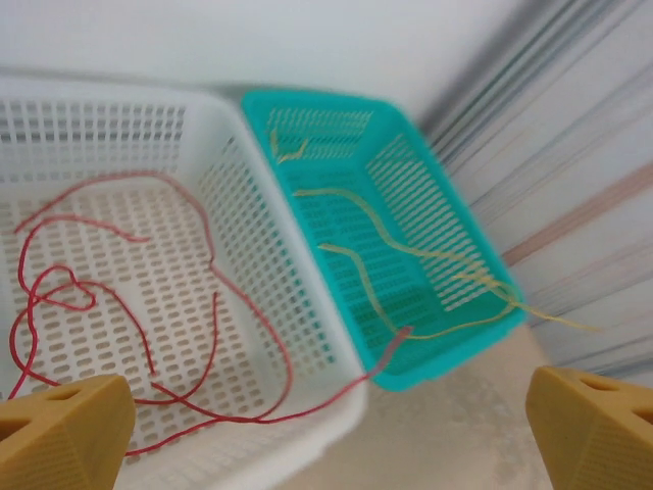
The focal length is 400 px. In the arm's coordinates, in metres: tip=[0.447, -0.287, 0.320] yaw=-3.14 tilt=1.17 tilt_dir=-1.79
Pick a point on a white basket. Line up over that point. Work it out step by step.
White basket: pixel (68, 132)
Going straight down, the gripper lands: below the picture
Error right in the picture ≈ -0.150 m
Error up in the picture ≈ 0.265 m
Picture right, in the arm's axes = (cos(yaw), sin(yaw)) = (cos(-3.14), sin(-3.14)) = (-1.000, -0.002)
Picture up, in the arm's axes = (-sin(yaw), cos(yaw)) = (0.002, -1.000)
Move = error right × picture right + error up × picture up = -0.150 × (-1.000, -0.002) + 0.265 × (0.002, -1.000) = (0.151, -0.265) m
New position = tip + move = (0.447, -0.287) + (0.151, -0.265) = (0.598, -0.552) m
Length of the move = √(0.151² + (-0.265)²) = 0.305 m
Already lined up (within 0.02 m)? 0.305 ≥ 0.02, so no
